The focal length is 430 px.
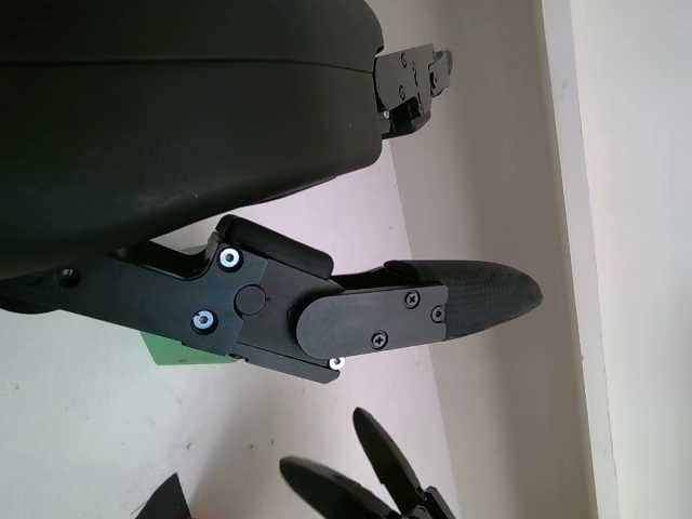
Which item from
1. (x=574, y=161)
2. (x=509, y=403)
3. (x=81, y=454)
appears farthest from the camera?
(x=509, y=403)

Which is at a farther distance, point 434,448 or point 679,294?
point 434,448

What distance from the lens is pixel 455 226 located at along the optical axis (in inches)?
21.80

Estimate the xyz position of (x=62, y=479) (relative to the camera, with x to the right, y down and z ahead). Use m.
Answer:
(-0.109, 0.086, 0.162)

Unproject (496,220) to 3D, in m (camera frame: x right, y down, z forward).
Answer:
(0.190, -0.045, 0.530)

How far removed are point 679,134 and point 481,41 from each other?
22.4cm

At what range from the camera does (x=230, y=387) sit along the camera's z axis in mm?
255

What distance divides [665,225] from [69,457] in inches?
21.74

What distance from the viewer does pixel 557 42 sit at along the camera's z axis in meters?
0.42

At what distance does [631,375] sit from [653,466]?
14.2cm

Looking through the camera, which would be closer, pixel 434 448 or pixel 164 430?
pixel 164 430

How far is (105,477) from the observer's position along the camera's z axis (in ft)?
0.58

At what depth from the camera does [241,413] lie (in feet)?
0.86

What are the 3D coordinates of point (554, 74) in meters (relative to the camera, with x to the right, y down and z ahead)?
(0.216, -0.187, 0.434)

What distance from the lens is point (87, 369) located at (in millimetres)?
175

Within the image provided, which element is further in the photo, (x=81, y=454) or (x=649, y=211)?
(x=649, y=211)

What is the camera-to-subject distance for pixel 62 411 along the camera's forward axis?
16.4cm

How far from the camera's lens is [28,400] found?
0.15 meters

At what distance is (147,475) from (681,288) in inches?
21.63

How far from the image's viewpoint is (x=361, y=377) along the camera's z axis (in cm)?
42.2

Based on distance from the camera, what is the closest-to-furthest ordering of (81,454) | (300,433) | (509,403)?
(81,454) < (300,433) < (509,403)

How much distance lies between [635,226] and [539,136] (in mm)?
146

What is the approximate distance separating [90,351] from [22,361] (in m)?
0.03
